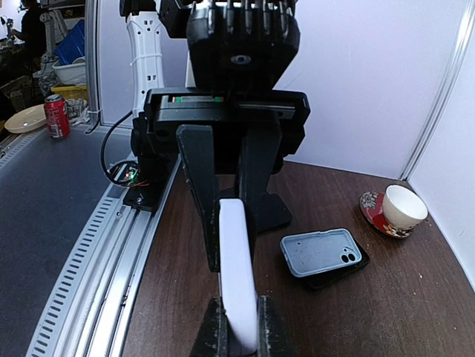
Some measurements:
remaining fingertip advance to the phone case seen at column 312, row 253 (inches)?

10.1 inches more.

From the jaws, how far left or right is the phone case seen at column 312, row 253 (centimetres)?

Just about 12.0 centimetres right.

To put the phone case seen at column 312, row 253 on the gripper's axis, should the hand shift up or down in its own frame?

It's down in the gripper's frame.

